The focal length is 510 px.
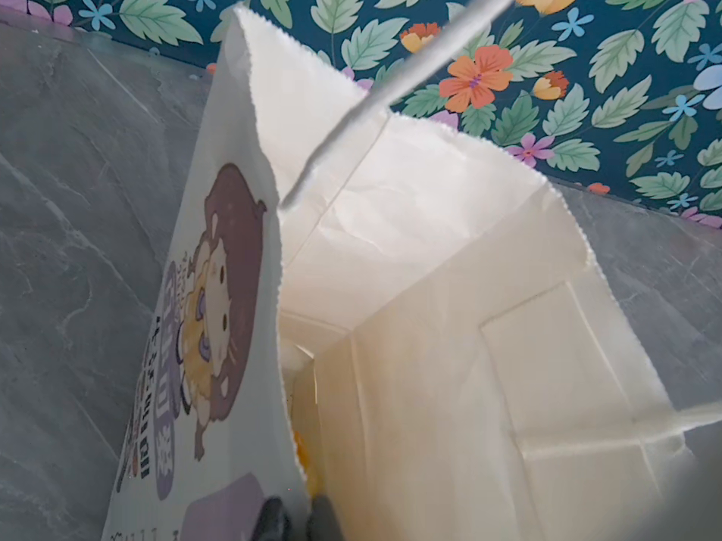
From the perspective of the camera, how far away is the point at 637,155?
25.82 inches

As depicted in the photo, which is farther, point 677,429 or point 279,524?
point 677,429

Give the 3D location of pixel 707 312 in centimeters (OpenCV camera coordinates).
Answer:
(41.1, 4.4, 66.8)

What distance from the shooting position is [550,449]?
0.197 m

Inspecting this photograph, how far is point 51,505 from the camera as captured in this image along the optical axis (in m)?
0.291

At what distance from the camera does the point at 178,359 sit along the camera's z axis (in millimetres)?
160

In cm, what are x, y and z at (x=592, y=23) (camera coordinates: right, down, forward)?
(21.5, -21.9, 49.5)

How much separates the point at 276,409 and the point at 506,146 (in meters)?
0.585

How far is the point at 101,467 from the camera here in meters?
0.310

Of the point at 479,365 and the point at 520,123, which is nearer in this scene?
the point at 479,365

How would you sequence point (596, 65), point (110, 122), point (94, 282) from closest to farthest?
1. point (94, 282)
2. point (110, 122)
3. point (596, 65)

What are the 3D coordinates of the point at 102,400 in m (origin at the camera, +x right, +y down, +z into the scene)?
(-0.173, 0.081, 0.325)

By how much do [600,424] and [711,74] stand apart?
0.522m

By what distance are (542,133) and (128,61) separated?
0.461m

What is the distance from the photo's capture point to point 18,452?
0.958 feet

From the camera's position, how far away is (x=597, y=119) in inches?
23.70

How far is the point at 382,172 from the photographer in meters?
0.197

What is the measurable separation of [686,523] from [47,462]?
319 millimetres

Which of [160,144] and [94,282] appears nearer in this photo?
[94,282]

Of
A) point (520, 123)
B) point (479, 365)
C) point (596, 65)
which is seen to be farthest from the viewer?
point (520, 123)

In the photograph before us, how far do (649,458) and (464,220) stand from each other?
0.100 m

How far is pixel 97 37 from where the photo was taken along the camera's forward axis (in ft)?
1.472

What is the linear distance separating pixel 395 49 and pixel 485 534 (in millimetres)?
417
